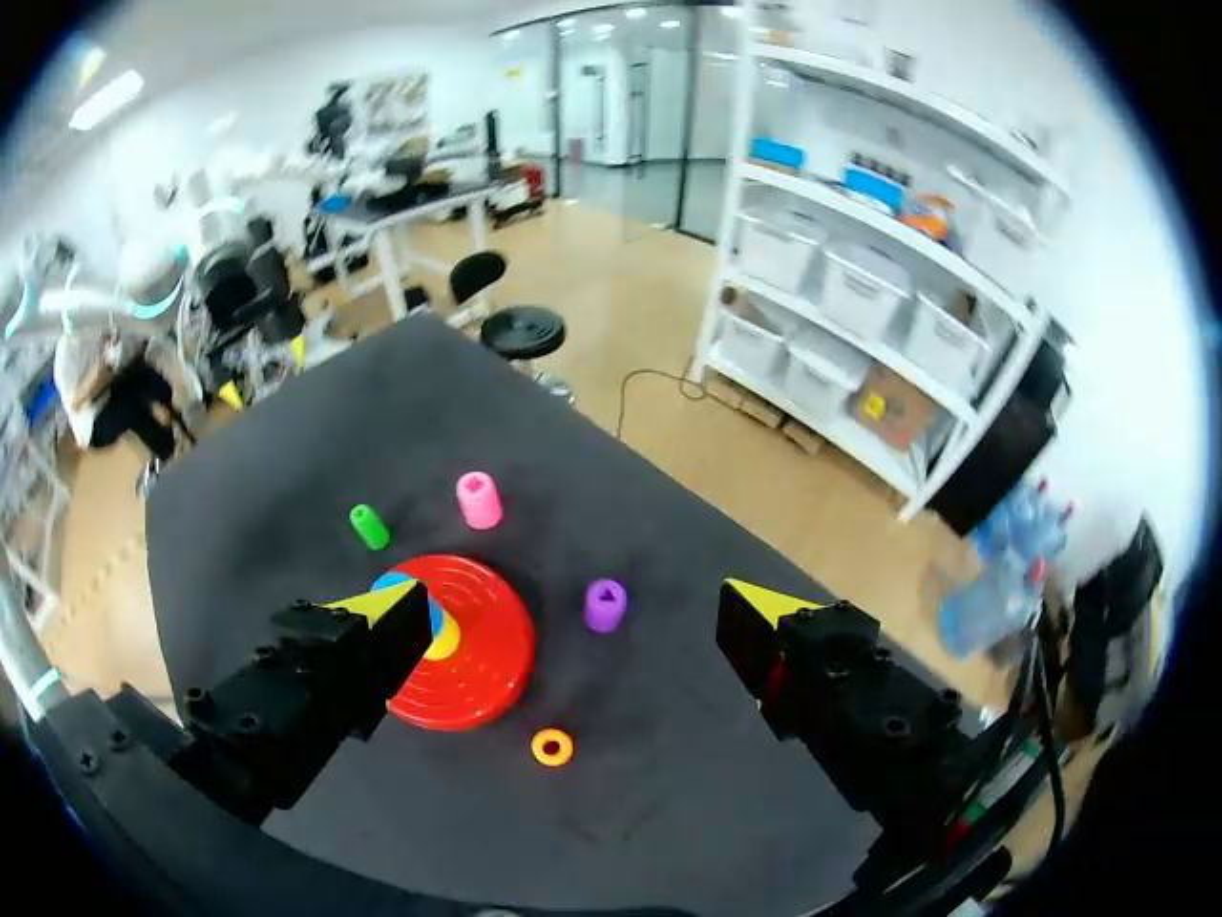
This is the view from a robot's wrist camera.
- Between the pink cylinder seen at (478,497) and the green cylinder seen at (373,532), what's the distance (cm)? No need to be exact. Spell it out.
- Twelve centimetres.
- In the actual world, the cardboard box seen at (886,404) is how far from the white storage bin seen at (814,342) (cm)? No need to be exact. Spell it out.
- Thirty-eight centimetres.
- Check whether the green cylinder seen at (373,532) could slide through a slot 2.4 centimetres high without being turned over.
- No.
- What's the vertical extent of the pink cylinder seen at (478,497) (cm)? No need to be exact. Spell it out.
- Five centimetres.
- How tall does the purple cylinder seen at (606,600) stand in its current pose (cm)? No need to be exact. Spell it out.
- Five centimetres.
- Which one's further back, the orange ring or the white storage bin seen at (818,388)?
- The white storage bin.
